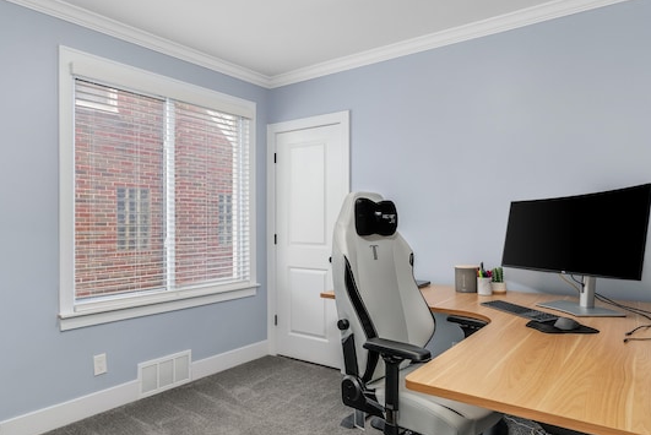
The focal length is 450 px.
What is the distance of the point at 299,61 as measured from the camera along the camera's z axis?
3719mm

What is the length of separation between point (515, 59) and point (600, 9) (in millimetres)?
499

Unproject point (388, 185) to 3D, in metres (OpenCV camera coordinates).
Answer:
(0.48, -0.25, 3.50)

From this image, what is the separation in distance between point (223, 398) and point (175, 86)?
7.45ft

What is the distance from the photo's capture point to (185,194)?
11.2 feet

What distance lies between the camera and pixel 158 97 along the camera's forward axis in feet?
10.6

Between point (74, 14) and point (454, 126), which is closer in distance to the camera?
point (74, 14)

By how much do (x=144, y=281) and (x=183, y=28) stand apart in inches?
69.7

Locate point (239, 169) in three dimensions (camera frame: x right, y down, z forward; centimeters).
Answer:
(-75, -42, 390)

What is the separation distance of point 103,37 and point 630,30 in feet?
10.4

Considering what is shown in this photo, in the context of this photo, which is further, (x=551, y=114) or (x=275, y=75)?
(x=275, y=75)

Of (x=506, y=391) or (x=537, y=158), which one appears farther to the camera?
(x=537, y=158)

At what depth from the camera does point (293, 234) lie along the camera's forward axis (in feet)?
13.1

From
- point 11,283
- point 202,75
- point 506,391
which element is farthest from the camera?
point 202,75

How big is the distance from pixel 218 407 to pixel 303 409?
1.83 feet

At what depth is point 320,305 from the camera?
3.85 metres

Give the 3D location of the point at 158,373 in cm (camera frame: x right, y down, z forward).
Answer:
(-119, 111, 317)

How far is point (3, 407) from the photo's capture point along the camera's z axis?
2.40 m

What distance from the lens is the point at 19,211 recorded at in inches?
98.1

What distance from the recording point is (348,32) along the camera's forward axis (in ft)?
10.3

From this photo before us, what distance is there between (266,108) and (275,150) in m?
0.40

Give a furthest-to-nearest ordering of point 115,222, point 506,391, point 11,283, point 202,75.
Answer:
1. point 202,75
2. point 115,222
3. point 11,283
4. point 506,391

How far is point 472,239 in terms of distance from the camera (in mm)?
3118
